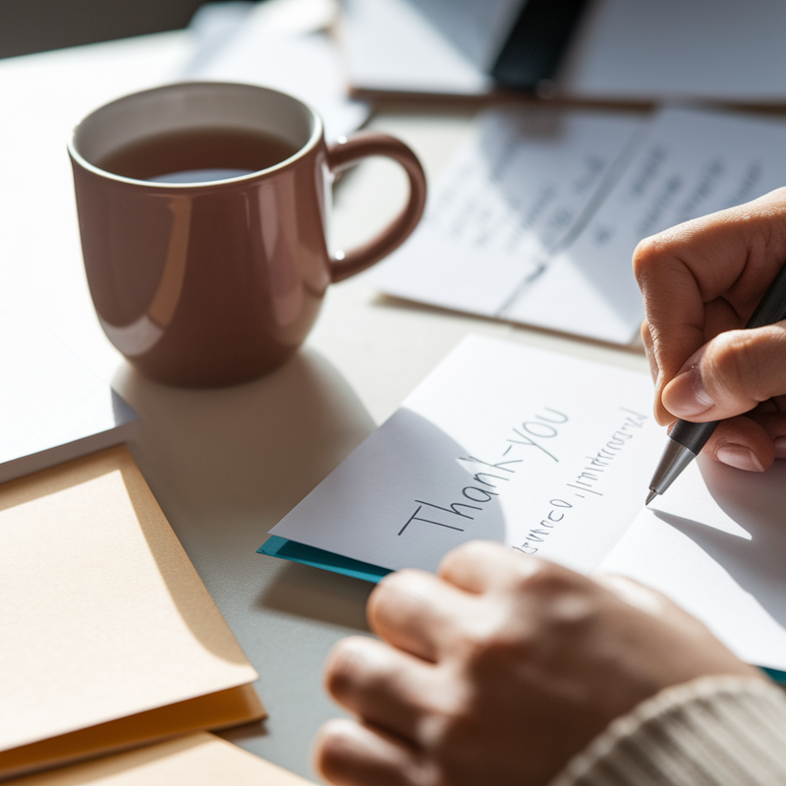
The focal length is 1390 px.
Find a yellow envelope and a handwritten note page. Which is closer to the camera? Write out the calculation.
Yellow envelope: pixel (173, 766), depth ≈ 34.4 cm
Handwritten note page: pixel (689, 543), depth ≈ 39.7 cm
Depths: 34.4 < 39.7
Closer to the camera: yellow envelope
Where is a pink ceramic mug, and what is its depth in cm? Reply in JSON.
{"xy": [217, 225], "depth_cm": 42.1}
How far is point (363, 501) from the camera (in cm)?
41.4
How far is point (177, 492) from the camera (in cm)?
42.6
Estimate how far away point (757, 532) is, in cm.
40.0
